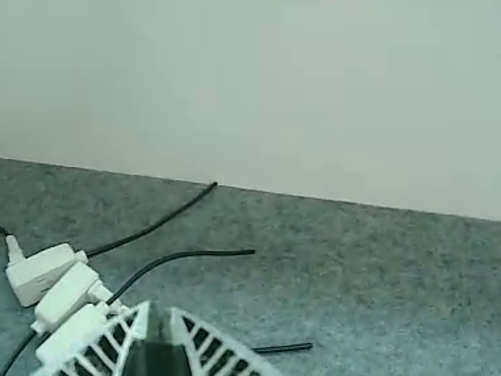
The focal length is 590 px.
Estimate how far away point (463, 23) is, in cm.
35.8
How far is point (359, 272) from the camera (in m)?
0.452
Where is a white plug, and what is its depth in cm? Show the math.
Location: (79, 287)
Edges: (34, 319), (98, 277)
Size in pixels = sqrt((98 - 34)^2 + (319 - 277)^2) = 77 px
Real size ≈ 5.1 cm
Distance from the camera = focal length * real size / size in pixels = 590 * 5.1 / 77 = 39.1 cm
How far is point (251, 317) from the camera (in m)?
0.429
